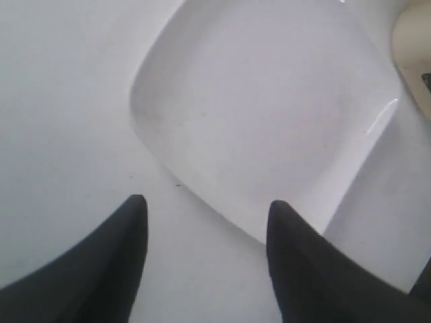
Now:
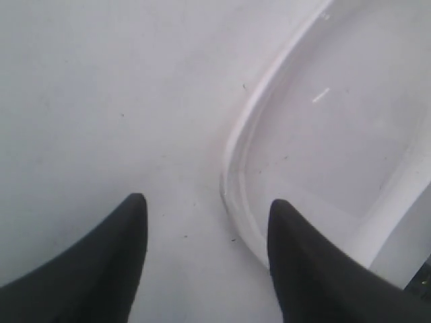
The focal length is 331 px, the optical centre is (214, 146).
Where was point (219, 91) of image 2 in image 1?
[132, 82]
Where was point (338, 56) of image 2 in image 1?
[237, 53]
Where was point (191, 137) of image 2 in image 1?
[116, 114]
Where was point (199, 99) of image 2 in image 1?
[117, 88]
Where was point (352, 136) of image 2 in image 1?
[272, 113]
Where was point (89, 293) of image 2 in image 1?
on the gripper
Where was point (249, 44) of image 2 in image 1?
[149, 51]
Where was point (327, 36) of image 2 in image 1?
[222, 41]
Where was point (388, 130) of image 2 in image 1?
[312, 106]
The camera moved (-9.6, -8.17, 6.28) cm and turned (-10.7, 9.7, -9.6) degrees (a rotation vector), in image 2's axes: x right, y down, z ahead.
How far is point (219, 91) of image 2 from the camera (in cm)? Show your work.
Same point in image 1: (132, 82)
Lens distortion: small
With the camera's turn undone = (132, 82) rotated by (10.7, -9.7, 9.6) degrees = (81, -11)
Parallax in x = 81 − 219 = -138 px
Pixels from centre = 81 − 214 = -133 px
Depth = (focal length × move right − pixels from centre × move ahead) ÷ parallax = (331 × (-9.6) − (-133) × 6.28) ÷ (-138) = (-3177.6 − (-835.24)) ÷ (-138) = -2342.36 ÷ (-138) = 17.0 cm
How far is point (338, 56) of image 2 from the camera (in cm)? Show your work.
Same point in image 1: (237, 53)
Lens distortion: small
With the camera's turn undone = (237, 53) rotated by (10.7, -9.7, 9.6) degrees = (202, -17)
Parallax in x = 202 − 338 = -136 px
Pixels from centre = 202 − 214 = -12 px
Depth = (focal length × move right − pixels from centre × move ahead) ÷ parallax = (331 × (-9.6) − (-12) × 6.28) ÷ (-136) = (-3177.6 − (-75.36)) ÷ (-136) = -3102.24 ÷ (-136) = 22.8 cm
